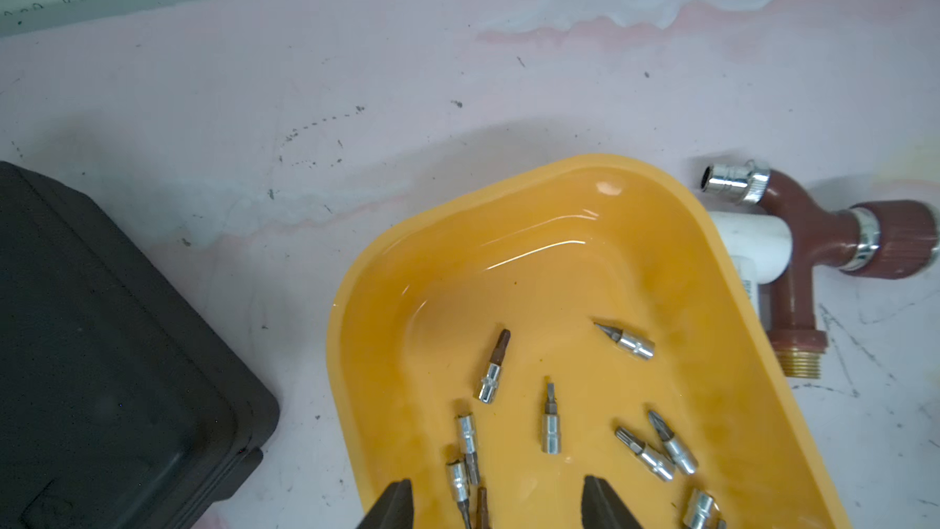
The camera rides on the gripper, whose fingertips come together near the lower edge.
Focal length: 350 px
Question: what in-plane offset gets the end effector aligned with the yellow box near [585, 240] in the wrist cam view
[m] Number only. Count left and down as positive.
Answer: [-0.05, -0.03]

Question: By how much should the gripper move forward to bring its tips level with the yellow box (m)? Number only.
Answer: 0.13

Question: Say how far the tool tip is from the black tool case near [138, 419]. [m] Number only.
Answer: 0.15

